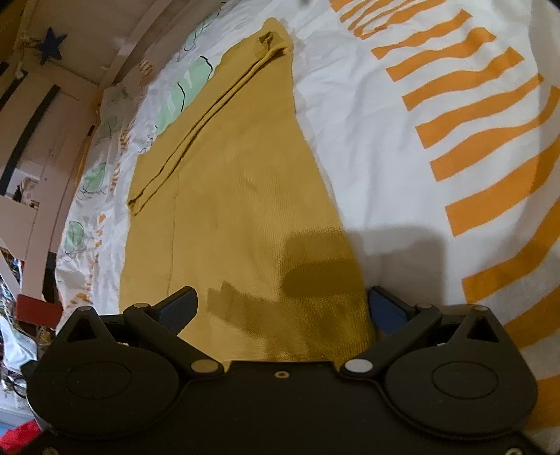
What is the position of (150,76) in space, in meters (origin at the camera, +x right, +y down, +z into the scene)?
(-0.573, -0.666, 0.873)

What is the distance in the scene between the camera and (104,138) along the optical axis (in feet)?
2.69

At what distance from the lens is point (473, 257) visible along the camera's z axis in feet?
0.30

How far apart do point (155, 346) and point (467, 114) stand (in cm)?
16.7

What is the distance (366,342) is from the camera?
11.4 cm

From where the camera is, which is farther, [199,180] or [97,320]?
[199,180]

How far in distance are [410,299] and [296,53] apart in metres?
0.26

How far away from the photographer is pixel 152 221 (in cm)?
33.3

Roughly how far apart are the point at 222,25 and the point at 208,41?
0.193 feet

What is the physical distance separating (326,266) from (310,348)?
1.79 inches

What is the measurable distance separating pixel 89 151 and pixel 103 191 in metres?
0.32

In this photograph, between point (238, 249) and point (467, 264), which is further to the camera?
point (238, 249)

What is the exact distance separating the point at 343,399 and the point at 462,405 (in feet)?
0.09

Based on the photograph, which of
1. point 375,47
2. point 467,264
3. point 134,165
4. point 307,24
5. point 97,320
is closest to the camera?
point 97,320

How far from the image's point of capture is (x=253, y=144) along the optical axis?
211 millimetres

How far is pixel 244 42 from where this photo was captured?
1.069 feet

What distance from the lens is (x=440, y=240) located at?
4.02 inches

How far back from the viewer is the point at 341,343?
0.12m

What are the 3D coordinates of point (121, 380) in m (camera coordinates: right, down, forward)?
(-0.038, 0.035, 0.045)

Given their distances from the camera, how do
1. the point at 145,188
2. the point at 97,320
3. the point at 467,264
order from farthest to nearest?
the point at 145,188 → the point at 467,264 → the point at 97,320

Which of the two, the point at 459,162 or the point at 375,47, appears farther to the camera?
the point at 375,47

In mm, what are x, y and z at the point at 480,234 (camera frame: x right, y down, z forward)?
(83, 1, 88)

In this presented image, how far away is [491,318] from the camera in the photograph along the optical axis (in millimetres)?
64
